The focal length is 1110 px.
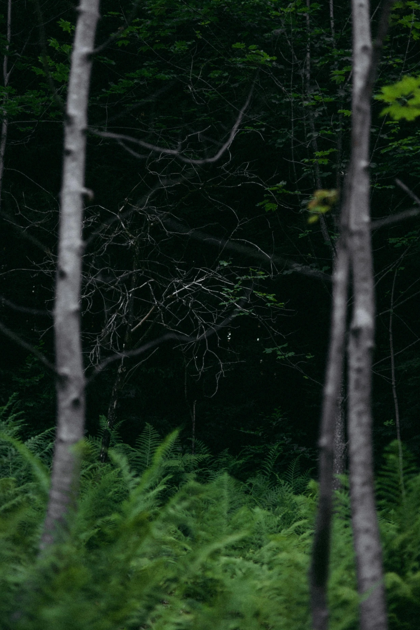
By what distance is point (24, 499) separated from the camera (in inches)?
270

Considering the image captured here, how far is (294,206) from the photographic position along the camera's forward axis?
14.9 metres

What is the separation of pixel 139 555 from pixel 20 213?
6639mm

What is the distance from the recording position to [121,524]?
4.61 meters

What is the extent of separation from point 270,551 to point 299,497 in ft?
2.75

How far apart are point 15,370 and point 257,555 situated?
9.93 metres

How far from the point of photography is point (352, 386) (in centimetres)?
444

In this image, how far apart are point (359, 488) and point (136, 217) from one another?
33.0ft

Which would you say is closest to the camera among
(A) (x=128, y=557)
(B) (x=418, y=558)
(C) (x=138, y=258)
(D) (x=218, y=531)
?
(A) (x=128, y=557)

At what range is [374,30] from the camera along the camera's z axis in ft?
45.0

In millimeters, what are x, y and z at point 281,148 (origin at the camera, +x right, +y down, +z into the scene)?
(1029, -2396, 16046)

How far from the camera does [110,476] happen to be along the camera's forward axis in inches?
303

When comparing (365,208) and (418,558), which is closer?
(365,208)

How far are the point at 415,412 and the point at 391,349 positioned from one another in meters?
2.18

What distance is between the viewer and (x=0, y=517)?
5971mm

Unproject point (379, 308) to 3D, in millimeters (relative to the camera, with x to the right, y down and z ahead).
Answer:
(2370, -97, 15544)

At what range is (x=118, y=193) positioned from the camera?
1639cm

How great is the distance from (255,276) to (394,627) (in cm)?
798

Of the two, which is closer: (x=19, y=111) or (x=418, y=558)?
(x=418, y=558)

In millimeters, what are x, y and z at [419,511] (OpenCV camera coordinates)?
(1046, 981, 5584)

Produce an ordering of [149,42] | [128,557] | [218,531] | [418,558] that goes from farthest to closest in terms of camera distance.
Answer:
[149,42], [218,531], [418,558], [128,557]

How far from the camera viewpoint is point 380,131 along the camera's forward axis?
13465 mm

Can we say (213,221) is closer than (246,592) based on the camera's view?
No
